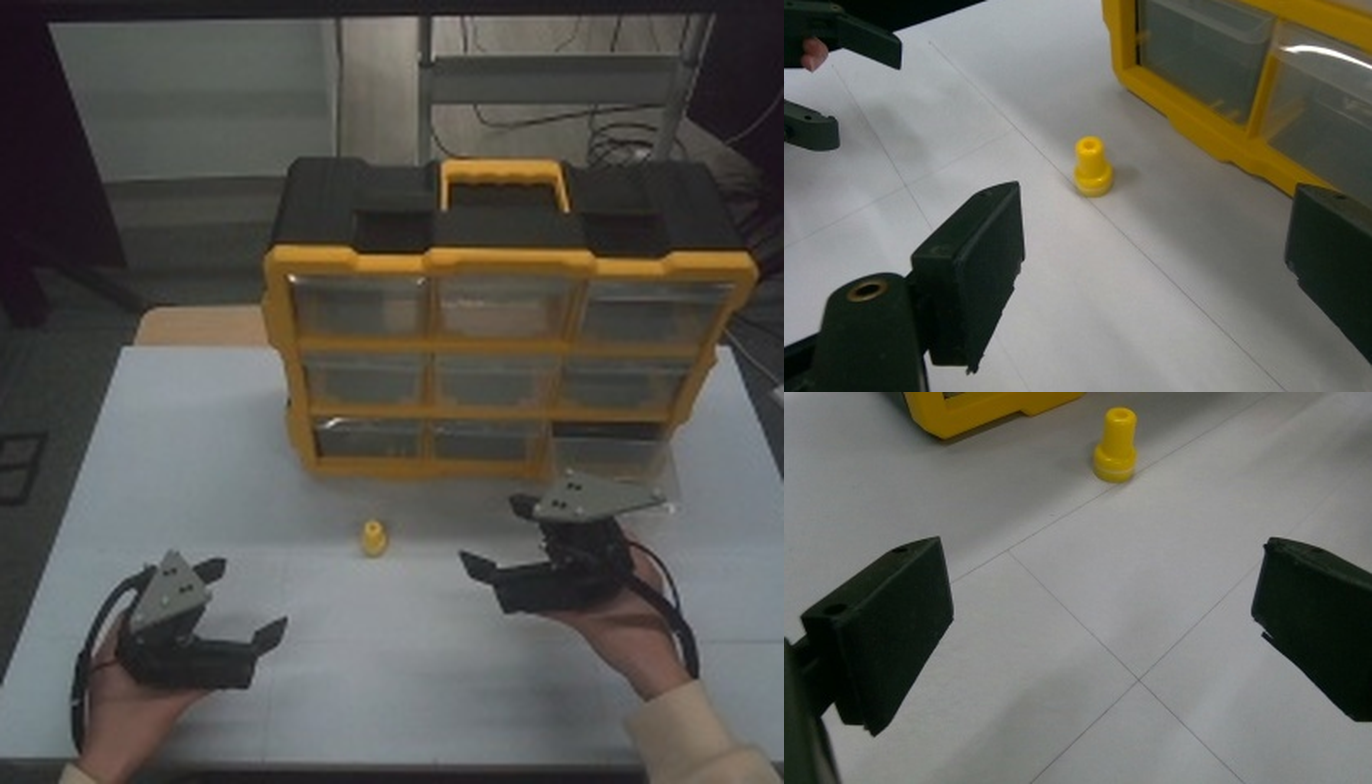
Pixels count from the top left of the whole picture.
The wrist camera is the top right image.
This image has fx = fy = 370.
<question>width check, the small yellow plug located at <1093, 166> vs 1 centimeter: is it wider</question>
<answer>Yes</answer>
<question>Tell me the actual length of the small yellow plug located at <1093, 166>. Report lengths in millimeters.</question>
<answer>40 millimeters</answer>
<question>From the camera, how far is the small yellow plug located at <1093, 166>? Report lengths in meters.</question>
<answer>0.235 meters</answer>
